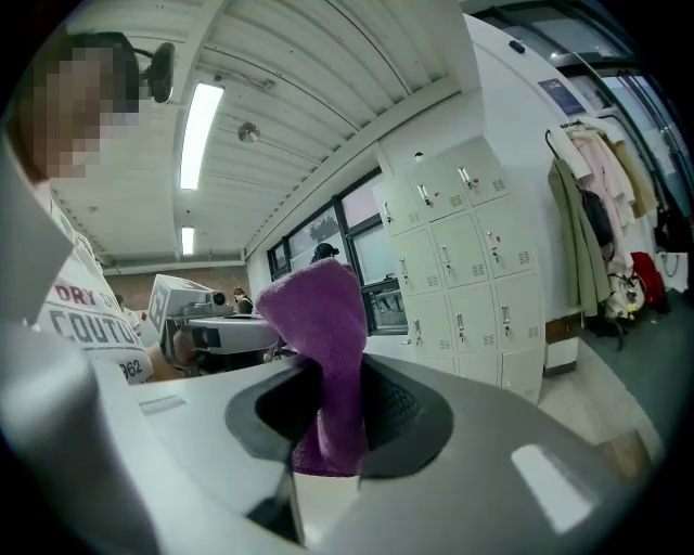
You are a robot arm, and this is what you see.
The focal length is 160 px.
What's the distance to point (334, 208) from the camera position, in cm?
Depth: 253.8 cm.

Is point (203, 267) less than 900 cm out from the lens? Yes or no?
Yes.

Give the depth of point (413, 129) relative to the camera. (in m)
Somewhere near 1.350 m.

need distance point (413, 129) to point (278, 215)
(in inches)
They're about 106.3 in apart.

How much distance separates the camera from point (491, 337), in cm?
I'd say 80.2 cm.

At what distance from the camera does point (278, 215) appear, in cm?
302.6 cm from the camera.

